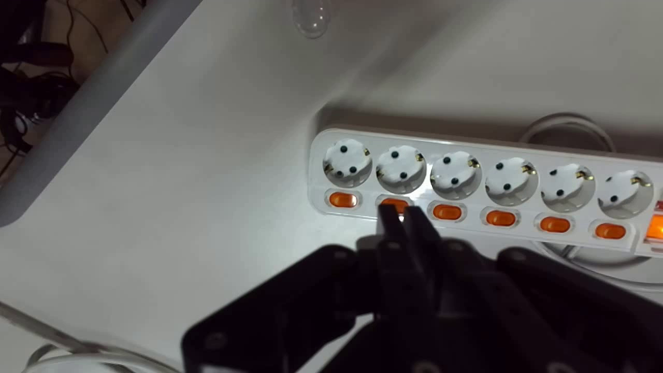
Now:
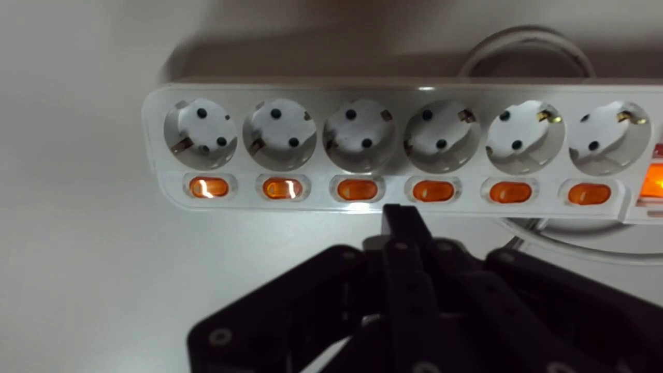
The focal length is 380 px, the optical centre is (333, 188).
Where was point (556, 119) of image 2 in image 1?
[590, 177]
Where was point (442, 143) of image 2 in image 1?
[507, 186]
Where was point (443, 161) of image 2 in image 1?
[508, 198]
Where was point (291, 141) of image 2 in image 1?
[402, 174]
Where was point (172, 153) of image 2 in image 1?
[324, 173]
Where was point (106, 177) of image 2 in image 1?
[256, 187]
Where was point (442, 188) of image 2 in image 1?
[507, 217]
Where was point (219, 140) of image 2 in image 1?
[351, 168]
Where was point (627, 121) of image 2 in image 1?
[637, 184]
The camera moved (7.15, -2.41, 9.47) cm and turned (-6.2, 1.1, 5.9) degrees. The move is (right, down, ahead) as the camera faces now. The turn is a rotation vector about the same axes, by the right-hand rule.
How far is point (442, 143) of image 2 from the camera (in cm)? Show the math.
Match in image 1: (507, 186)
Lens distortion: small
Corrected for the turn = (507, 186) rotated by (6.2, -1.1, -5.9) degrees = (497, 127)
Shift in x = 497 - 442 = 55 px
Pixels from centre = 497 - 333 = 164 px
Depth = (focal length * move right - pixels from centre * move ahead) / shift = (380 * 7.15 - 164 * 9.47) / 55 = (2717 - 1553.08) / 55 = 1163.92 / 55 = 21.2 cm
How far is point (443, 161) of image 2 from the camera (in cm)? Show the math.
Match in image 1: (508, 198)
Lens distortion: small
Corrected for the turn = (508, 198) rotated by (6.2, -1.1, -5.9) degrees = (498, 139)
Shift in x = 498 - 443 = 55 px
Pixels from centre = 498 - 333 = 165 px
Depth = (focal length * move right - pixels from centre * move ahead) / shift = (380 * 7.15 - 165 * 9.47) / 55 = (2717 - 1562.55) / 55 = 1154.45 / 55 = 21.0 cm
